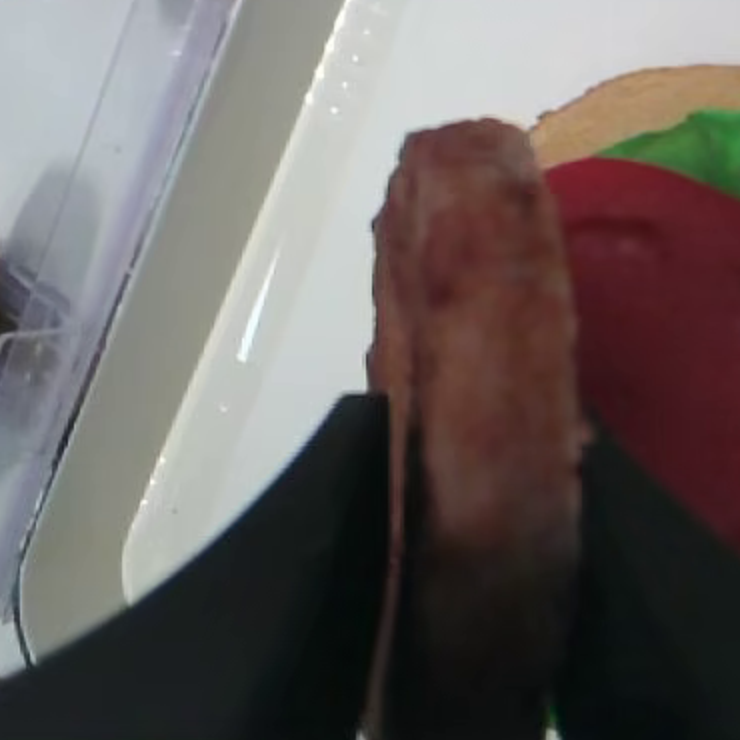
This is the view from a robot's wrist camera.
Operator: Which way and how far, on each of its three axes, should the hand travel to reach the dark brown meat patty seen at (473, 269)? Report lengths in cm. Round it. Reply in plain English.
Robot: About 0 cm to the right, 4 cm up and 2 cm back.
